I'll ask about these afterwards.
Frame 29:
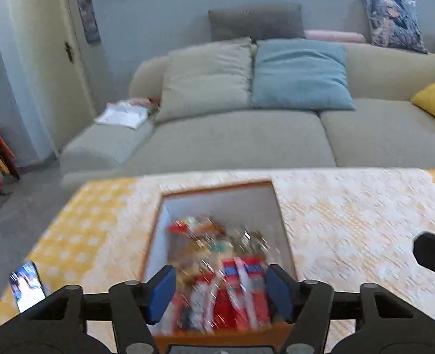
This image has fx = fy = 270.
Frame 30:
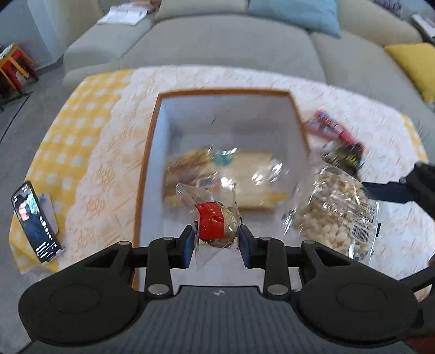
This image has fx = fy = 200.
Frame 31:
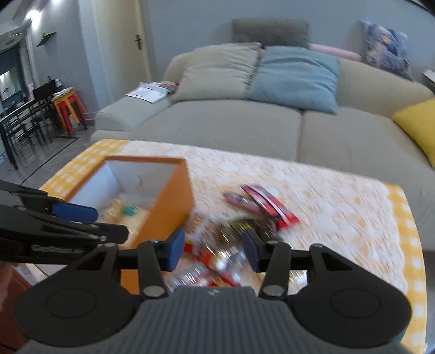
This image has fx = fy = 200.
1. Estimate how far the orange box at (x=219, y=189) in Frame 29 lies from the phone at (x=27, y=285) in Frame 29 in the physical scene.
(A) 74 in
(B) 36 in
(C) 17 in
C
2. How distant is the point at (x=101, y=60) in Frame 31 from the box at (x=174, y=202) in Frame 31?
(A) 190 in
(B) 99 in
B
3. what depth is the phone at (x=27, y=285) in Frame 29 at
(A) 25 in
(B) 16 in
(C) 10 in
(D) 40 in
B
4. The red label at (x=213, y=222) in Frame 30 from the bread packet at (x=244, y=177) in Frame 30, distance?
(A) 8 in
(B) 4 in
A
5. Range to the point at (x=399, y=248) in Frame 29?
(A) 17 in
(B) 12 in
A
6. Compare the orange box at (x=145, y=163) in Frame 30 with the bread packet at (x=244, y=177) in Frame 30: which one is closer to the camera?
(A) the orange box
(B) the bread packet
A
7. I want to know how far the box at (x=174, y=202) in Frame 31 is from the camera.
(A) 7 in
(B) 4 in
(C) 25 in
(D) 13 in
D
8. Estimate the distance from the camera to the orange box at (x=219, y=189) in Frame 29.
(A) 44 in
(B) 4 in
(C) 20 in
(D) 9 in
C
